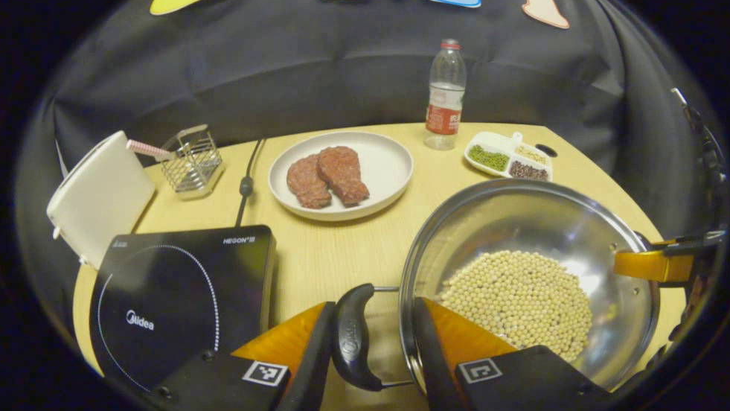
Question: Check if the spot at column 245, row 305 is closer to camera than the spot at column 554, row 173.
Answer: Yes

Question: Work out how far the spot at column 303, row 228 is from the camera's viewpoint.
Answer: Somewhere near 288 mm.

Question: Give me the range from the camera to the spot at column 543, row 122.
Answer: 517 mm, roughly.

Question: Let me know the depth of the spot at column 455, row 160.
Answer: Close to 384 mm.

Question: the camera and the spot at column 312, row 249 less than 100 mm apart?
Answer: No

Question: how far away is the spot at column 315, row 179 from the camera in this shot
Answer: 334 mm from the camera.

